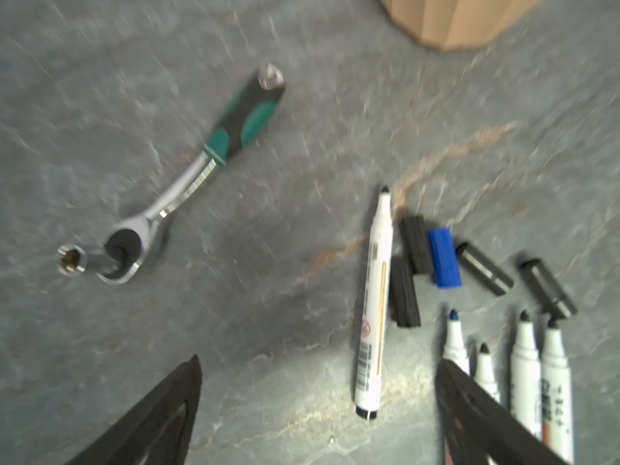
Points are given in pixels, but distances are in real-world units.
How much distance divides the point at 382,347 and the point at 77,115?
0.238 metres

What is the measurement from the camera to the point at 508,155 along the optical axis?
177 mm

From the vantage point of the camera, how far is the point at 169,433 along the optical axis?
0.249 feet

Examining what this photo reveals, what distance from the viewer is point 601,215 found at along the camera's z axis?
0.175 meters

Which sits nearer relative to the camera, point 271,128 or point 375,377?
point 375,377

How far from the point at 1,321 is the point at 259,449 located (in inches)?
6.68

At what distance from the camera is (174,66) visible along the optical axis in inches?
6.96

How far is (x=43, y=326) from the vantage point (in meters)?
0.158

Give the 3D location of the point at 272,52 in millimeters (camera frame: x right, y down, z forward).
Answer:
(-26, -116, 179)

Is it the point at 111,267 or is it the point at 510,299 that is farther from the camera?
the point at 510,299

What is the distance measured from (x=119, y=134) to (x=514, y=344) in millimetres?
282

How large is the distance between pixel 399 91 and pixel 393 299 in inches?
5.13

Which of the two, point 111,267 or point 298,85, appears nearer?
point 111,267

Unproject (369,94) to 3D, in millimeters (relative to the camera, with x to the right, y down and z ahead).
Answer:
(40, -88, 177)

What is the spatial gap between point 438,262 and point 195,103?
184 mm

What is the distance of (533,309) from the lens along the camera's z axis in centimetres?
16.7

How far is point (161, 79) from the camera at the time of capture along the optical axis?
176 mm

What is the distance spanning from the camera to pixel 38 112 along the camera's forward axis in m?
0.171

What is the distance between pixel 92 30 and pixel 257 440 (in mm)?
272

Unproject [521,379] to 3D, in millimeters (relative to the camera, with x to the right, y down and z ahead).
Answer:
(124, 81, 154)

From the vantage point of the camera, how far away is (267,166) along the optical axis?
0.171 metres
